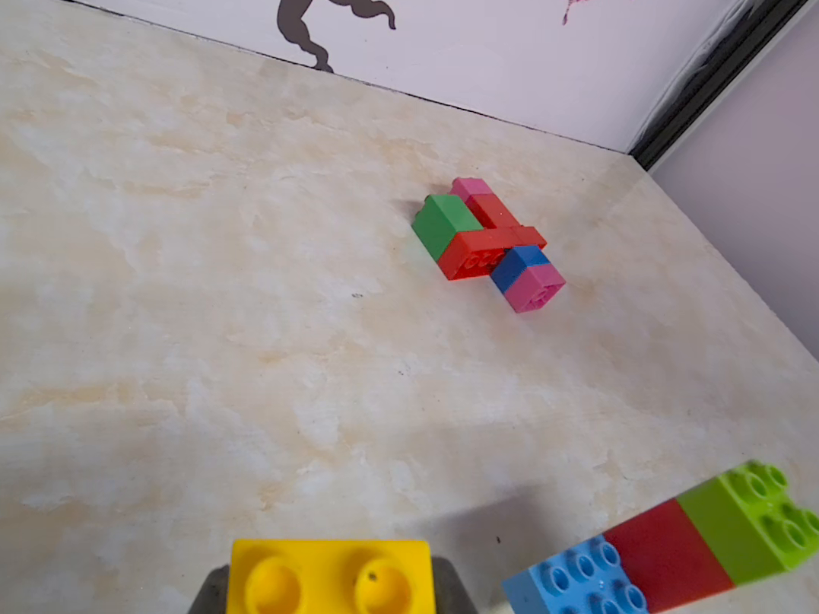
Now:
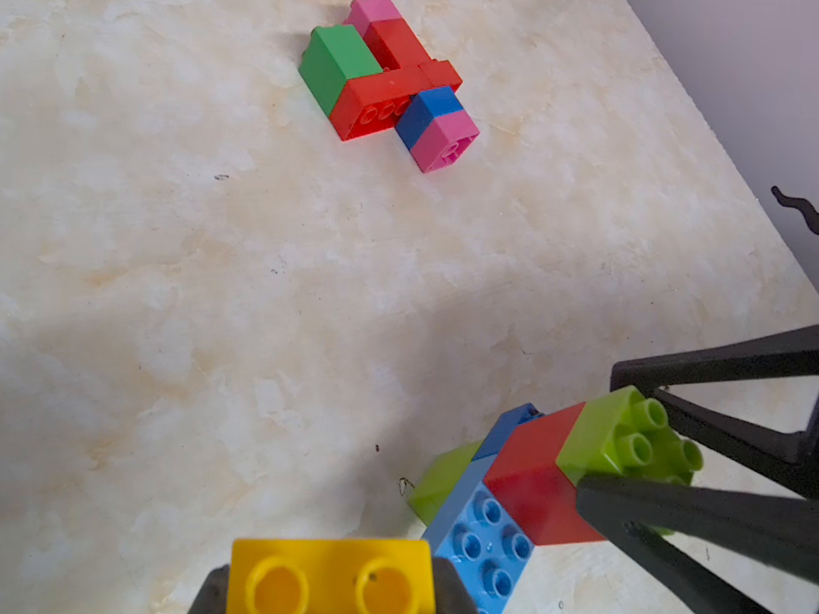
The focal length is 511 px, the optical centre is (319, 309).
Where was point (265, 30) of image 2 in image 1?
[385, 196]
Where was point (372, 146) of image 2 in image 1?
[473, 287]
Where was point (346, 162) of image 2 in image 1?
[453, 297]
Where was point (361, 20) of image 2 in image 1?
[463, 192]
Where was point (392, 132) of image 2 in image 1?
[488, 278]
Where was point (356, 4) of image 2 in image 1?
[457, 182]
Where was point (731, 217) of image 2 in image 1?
[808, 387]
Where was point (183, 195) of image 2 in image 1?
[329, 305]
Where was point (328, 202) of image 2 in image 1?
[441, 325]
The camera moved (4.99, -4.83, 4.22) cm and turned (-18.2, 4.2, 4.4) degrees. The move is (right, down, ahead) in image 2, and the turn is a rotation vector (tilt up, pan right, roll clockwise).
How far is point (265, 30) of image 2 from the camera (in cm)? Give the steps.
In image 1: (385, 196)
Lens distortion: small, but non-square pixels can throw off triangulation
Depth: about 34.0 cm
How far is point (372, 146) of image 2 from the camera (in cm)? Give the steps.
In image 1: (473, 287)
Lens distortion: small, but non-square pixels can throw off triangulation
Depth: about 33.8 cm
